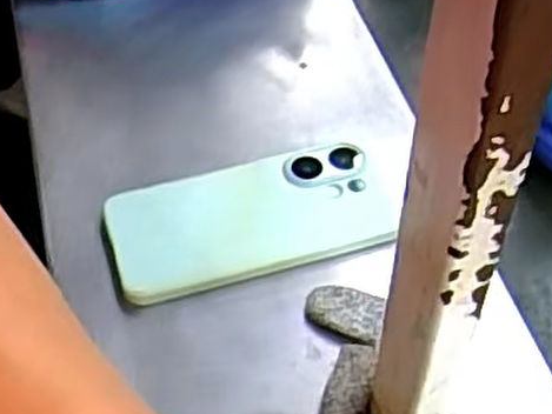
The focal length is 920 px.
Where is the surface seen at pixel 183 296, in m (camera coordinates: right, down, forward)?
(-0.051, 0.049, 0.498)

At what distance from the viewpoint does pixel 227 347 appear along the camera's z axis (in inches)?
18.66

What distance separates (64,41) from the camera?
680 mm

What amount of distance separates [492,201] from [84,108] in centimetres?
39.1

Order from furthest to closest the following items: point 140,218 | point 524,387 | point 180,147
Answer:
point 180,147, point 140,218, point 524,387

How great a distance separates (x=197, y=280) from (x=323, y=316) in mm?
73

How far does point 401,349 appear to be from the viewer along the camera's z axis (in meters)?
0.368

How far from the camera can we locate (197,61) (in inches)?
25.41

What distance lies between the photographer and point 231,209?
0.527m

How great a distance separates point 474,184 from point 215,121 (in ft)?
1.108

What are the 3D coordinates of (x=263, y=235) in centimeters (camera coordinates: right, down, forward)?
(-0.7, 1.6, 51.5)

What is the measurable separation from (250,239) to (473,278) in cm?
21.9

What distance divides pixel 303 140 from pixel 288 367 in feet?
0.514

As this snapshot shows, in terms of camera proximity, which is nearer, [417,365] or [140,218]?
[417,365]

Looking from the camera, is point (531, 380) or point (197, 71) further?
point (197, 71)

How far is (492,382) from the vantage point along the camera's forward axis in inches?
17.51

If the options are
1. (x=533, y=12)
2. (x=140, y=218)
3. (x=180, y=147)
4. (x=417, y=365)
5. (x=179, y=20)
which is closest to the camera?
(x=533, y=12)

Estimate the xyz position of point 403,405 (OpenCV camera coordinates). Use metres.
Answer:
(0.054, 0.084, 0.389)

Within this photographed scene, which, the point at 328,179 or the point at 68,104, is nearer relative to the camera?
the point at 328,179

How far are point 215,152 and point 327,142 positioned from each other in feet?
0.241

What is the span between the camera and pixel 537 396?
442 millimetres

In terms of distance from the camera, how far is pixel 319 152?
0.551 meters

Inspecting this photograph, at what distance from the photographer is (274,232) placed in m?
0.517
